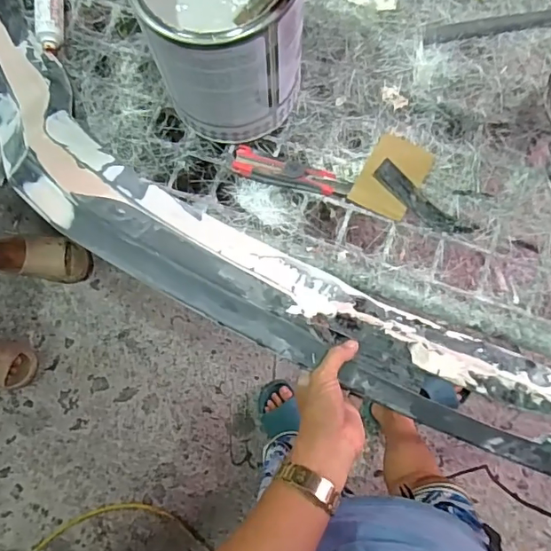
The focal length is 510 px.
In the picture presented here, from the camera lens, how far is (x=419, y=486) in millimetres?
816

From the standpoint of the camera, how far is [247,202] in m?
0.62

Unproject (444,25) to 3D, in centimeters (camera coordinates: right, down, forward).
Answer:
(20.7, -30.8, 64.6)

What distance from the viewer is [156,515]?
1.29m

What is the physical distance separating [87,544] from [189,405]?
0.44 metres

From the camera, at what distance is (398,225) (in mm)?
611

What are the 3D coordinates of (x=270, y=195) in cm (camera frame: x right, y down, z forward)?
(-0.8, -9.7, 62.2)

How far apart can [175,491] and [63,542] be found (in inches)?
12.61

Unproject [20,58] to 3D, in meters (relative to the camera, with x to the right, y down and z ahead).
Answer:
(-0.327, -0.279, 0.627)

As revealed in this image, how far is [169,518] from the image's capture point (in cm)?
129.3

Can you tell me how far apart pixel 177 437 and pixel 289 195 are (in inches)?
35.34

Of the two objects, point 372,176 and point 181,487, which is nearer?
point 372,176

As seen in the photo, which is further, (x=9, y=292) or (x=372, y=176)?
(x=9, y=292)

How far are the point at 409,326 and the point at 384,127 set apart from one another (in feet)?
0.81

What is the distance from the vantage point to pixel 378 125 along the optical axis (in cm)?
63.5

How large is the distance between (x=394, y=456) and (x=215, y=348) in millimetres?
537

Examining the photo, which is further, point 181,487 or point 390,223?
point 181,487

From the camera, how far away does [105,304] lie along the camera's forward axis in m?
1.35

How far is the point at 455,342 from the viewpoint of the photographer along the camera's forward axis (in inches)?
21.68

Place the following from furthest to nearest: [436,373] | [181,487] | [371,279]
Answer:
[181,487]
[371,279]
[436,373]

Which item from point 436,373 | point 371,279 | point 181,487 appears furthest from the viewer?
point 181,487

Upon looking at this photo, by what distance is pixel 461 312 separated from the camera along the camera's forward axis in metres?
0.59

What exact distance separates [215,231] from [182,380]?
848 mm
